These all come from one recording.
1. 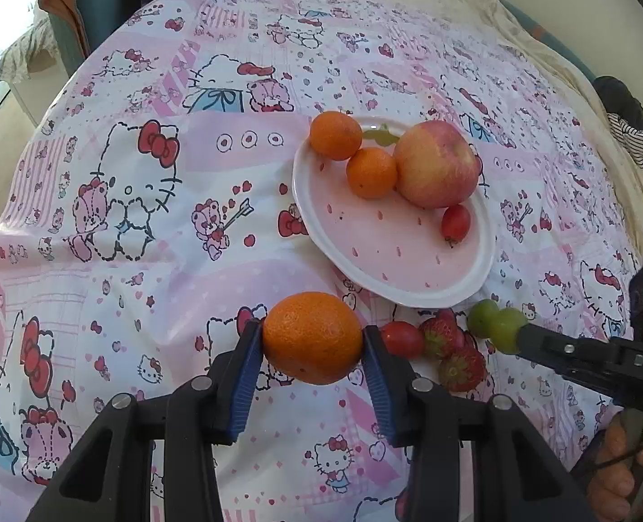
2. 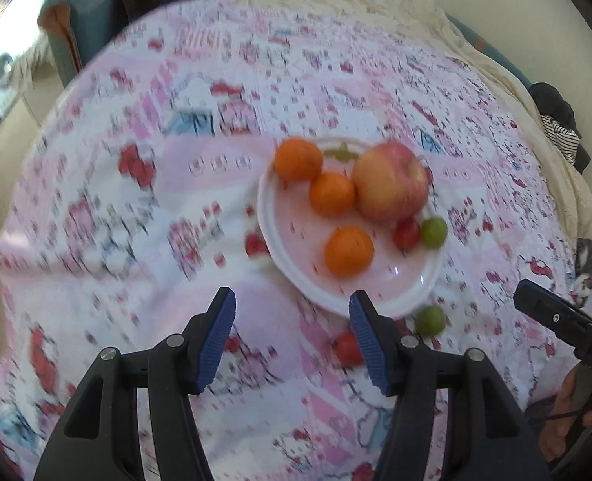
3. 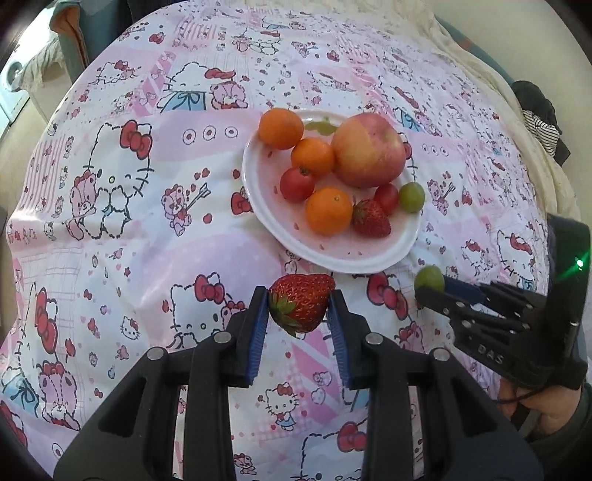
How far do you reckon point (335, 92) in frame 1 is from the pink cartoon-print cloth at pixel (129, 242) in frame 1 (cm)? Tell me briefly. Approximately 25.7 cm.
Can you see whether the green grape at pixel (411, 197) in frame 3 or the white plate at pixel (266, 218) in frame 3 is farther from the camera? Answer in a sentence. The green grape lies farther out.
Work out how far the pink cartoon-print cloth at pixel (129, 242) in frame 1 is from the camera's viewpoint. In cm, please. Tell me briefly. About 16.6 cm from the camera.
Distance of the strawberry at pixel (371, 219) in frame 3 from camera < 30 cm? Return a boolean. true
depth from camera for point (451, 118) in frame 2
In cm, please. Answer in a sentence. The depth is 35.6 cm.
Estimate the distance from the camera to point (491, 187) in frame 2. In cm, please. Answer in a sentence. The camera is 29.5 cm from point (491, 187) in frame 2.
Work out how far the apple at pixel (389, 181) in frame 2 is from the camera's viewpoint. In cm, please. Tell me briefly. 19.0 cm, roughly.
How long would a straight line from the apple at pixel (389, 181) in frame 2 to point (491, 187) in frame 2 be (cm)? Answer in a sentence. It comes to 26.7 cm.
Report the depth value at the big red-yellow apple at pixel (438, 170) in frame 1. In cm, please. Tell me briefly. 19.7 cm, roughly.
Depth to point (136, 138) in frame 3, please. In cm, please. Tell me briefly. About 17.1 cm.
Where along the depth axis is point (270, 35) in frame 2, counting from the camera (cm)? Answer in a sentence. I'd say 34.5 cm.
